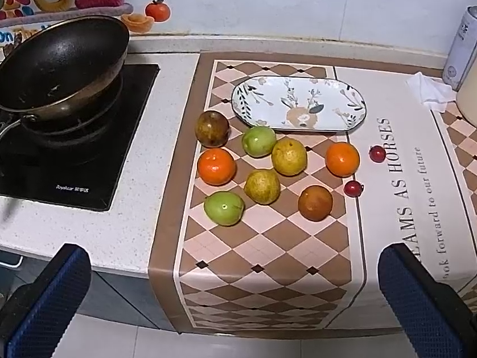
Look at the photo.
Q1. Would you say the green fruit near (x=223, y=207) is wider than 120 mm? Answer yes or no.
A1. no

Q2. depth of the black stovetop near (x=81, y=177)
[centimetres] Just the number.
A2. 60.0

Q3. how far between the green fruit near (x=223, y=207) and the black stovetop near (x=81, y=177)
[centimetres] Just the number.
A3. 27.9

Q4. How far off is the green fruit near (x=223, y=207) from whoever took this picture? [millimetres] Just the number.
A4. 521

